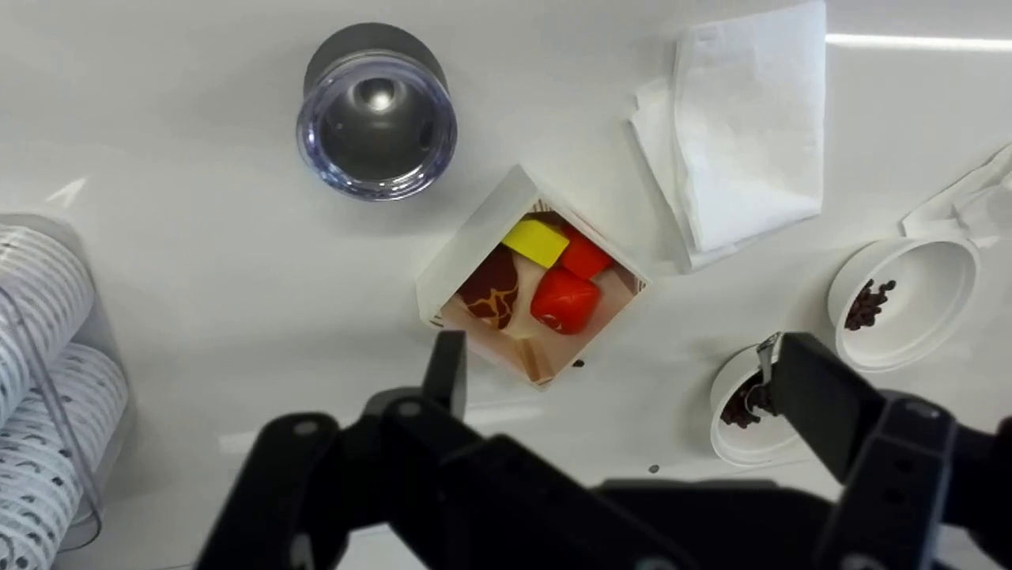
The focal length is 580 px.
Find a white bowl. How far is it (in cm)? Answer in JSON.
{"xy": [933, 266], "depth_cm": 56.7}
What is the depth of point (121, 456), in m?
0.513
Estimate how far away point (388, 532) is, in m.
0.643
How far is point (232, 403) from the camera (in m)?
0.509
